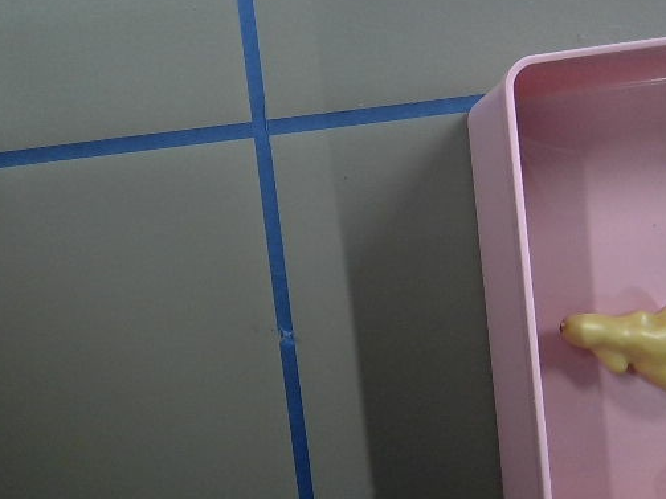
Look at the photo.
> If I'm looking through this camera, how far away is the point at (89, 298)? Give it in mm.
395 mm
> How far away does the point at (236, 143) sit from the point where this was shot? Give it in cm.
38.9 cm
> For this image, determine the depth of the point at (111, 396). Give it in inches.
15.9 in
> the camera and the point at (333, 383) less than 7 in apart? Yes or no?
No
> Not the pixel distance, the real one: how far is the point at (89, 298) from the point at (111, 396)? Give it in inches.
2.6 in
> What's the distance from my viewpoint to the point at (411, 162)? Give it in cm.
39.6 cm
